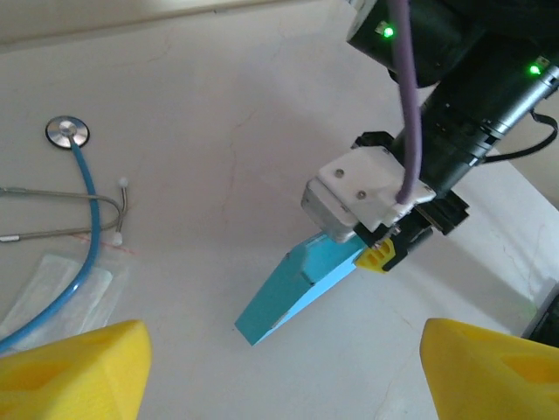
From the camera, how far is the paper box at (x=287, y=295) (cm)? 25.1
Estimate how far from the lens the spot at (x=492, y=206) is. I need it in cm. 57.8
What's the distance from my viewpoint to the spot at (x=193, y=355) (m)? 0.342
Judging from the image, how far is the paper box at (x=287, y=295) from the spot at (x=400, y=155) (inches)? 5.1
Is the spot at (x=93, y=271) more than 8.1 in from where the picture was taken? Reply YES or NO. YES
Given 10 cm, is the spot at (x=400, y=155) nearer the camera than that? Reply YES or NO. NO
